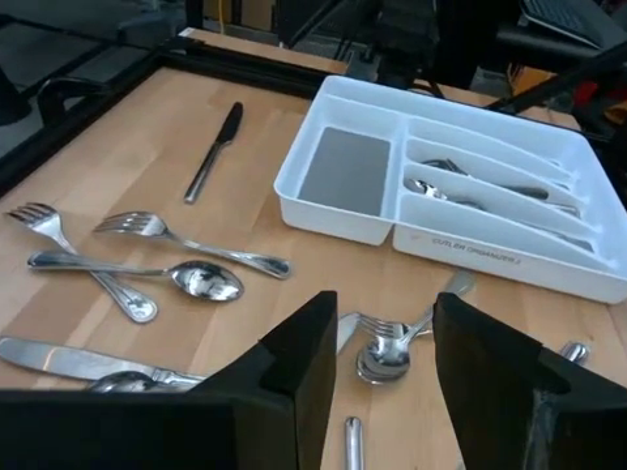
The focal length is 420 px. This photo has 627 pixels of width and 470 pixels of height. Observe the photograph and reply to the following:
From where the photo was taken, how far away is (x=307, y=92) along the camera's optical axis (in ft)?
2.16

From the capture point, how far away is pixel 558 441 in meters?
0.05

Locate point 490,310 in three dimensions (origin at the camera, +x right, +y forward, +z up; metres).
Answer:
(0.170, 0.396, -0.072)

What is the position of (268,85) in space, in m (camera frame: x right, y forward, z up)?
(-0.070, 0.665, 0.233)

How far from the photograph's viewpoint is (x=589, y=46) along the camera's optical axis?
85.7 cm

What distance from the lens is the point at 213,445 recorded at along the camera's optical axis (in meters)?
0.04

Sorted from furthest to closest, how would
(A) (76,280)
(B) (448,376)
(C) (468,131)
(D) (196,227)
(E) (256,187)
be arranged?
(C) (468,131) → (E) (256,187) → (D) (196,227) → (A) (76,280) → (B) (448,376)

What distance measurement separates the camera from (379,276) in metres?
0.41

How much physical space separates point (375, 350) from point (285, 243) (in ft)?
0.49

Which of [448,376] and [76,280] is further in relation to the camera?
[76,280]

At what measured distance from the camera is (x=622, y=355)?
37.4 centimetres

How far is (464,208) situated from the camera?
0.44 meters

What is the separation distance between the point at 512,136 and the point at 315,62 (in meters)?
0.36

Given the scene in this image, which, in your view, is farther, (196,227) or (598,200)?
(598,200)

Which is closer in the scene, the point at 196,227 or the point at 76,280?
the point at 76,280

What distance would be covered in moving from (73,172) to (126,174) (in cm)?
5.2

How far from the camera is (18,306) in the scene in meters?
0.34

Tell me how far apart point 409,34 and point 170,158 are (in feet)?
1.17

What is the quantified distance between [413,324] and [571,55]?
0.80 metres

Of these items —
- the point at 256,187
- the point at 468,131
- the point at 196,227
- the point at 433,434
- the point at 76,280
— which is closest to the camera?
the point at 433,434

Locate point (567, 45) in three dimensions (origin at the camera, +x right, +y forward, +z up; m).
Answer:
(0.535, 0.862, 0.401)

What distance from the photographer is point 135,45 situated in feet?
9.10

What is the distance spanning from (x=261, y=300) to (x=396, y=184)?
195 mm
